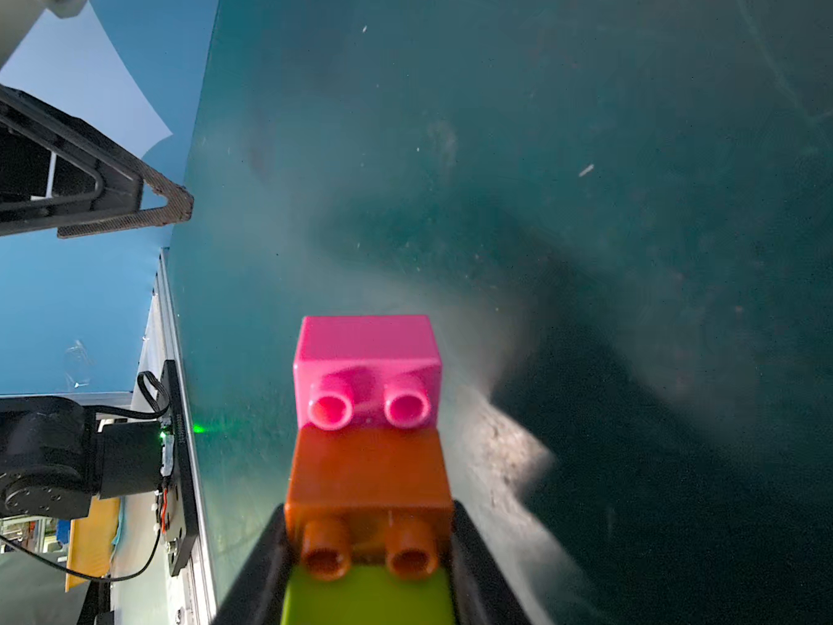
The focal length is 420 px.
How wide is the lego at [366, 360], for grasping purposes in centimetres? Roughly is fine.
3cm.
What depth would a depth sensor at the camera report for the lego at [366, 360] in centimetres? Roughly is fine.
9cm.
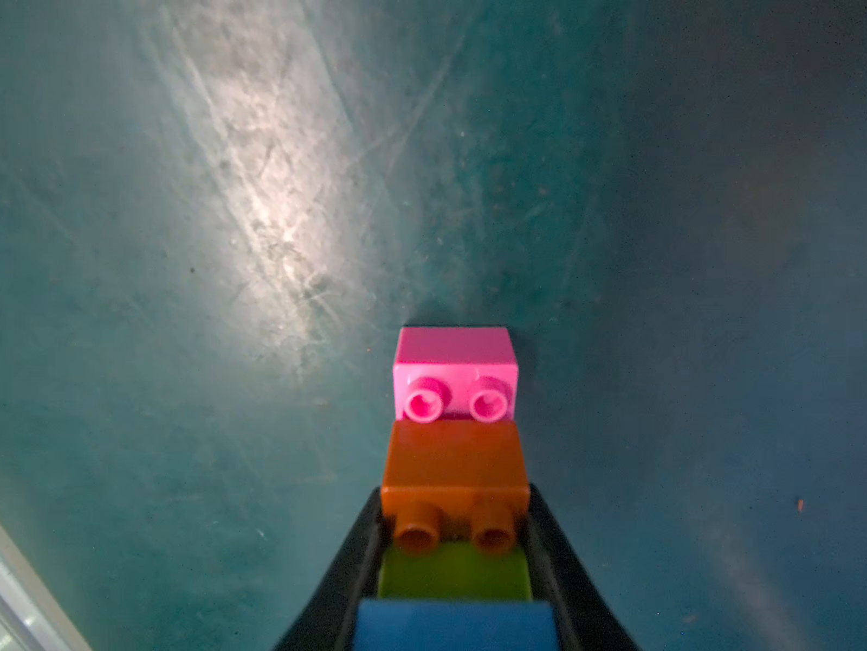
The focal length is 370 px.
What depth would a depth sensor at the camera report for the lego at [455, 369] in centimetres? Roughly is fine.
9cm.
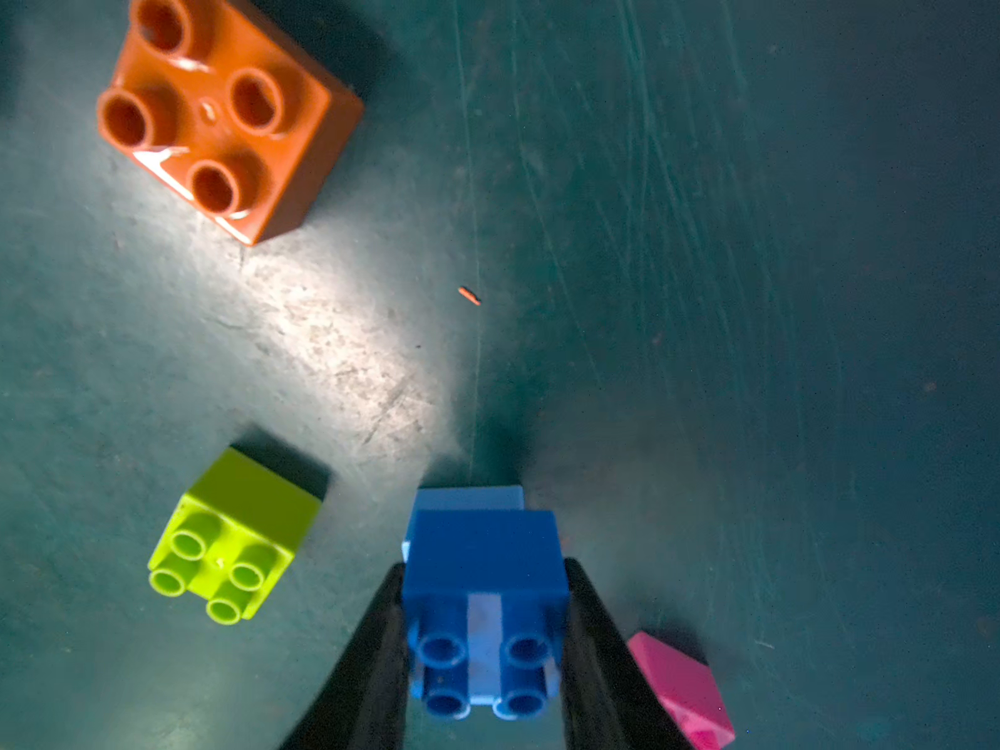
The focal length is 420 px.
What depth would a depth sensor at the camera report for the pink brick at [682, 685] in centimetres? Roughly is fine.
13cm.
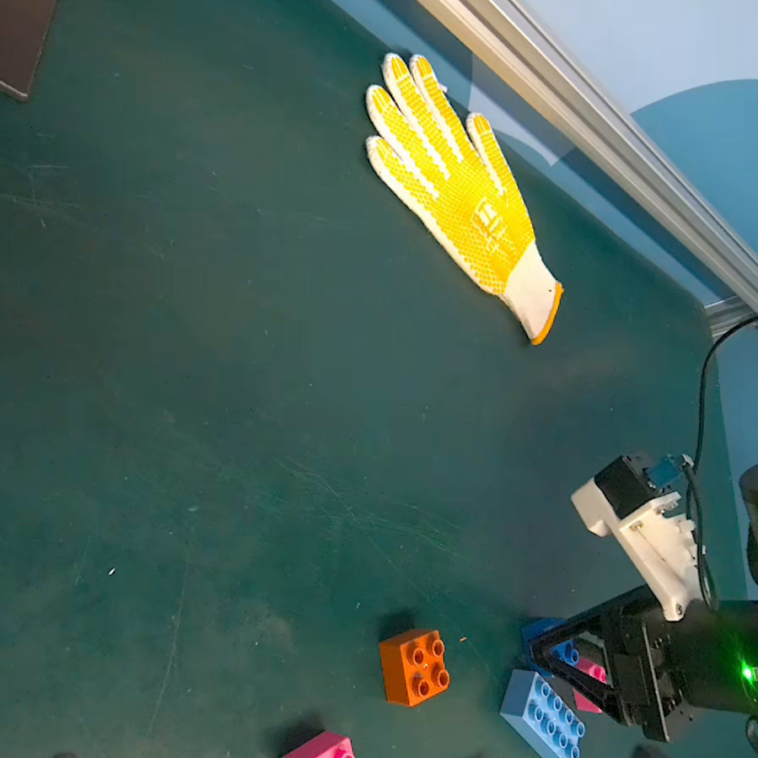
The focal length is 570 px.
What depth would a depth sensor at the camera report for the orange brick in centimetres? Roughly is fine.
31cm.
